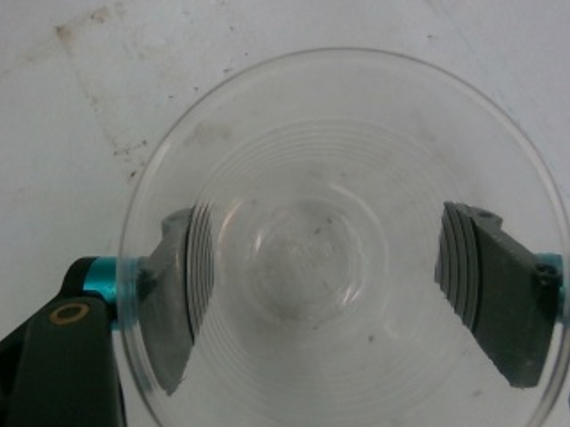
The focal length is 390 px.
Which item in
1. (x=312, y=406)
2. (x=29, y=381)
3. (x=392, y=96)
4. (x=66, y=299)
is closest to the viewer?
(x=29, y=381)

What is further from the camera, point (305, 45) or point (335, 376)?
point (305, 45)

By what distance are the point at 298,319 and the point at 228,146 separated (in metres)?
0.07

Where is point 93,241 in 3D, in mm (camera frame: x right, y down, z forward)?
(-74, 11, 150)

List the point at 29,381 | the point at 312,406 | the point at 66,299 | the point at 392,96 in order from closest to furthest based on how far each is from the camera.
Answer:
the point at 29,381 → the point at 66,299 → the point at 312,406 → the point at 392,96

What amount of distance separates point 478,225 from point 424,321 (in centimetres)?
6.5

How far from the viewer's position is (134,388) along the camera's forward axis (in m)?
0.13

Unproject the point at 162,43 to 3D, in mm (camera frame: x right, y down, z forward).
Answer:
(-52, -73, 165)

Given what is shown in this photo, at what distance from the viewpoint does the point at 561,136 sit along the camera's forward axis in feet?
0.55

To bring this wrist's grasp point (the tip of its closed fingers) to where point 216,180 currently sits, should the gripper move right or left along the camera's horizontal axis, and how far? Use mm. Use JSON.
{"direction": "left", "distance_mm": 35}

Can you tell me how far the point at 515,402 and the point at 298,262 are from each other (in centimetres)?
9.2

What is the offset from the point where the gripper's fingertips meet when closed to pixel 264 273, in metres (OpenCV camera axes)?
(-0.016, 0.016, 0.030)

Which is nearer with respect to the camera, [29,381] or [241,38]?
[29,381]

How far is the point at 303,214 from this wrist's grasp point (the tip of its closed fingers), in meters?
0.04

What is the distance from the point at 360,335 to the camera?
148 millimetres

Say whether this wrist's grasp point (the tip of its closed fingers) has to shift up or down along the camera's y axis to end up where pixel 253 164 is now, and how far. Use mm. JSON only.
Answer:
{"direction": "up", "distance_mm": 26}

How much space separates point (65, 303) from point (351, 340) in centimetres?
10.7

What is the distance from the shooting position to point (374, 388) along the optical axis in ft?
0.48

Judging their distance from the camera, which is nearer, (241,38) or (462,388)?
(462,388)

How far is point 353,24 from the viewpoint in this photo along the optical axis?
0.561ft

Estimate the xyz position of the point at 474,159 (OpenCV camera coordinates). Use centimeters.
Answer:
(8.0, -2.3, 16.2)

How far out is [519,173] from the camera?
0.531 ft

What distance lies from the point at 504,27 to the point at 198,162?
15.0cm

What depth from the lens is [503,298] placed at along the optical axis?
0.274ft

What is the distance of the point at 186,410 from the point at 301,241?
0.07 metres

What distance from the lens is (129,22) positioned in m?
0.17

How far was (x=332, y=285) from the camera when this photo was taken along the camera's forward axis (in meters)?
0.15
